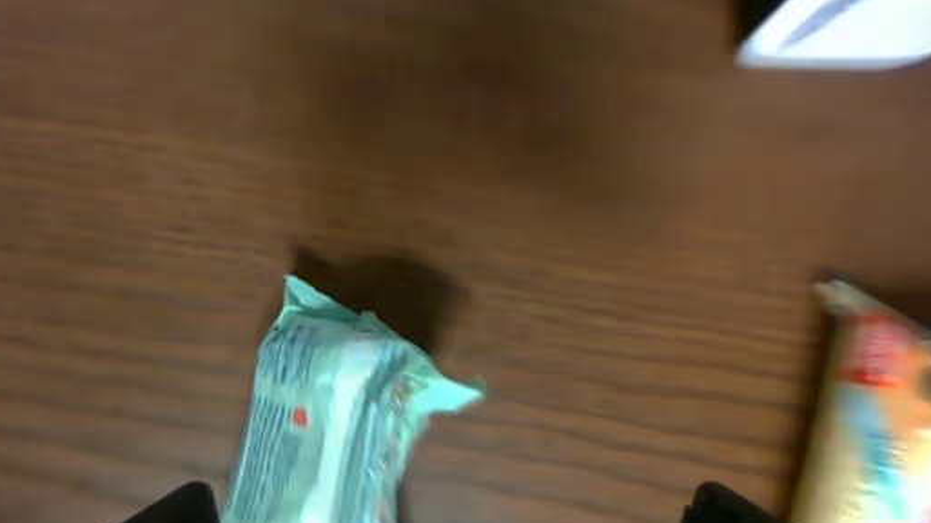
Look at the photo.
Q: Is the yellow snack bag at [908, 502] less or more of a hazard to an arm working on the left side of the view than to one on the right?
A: Less
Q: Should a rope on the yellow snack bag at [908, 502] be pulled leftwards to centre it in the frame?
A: Yes
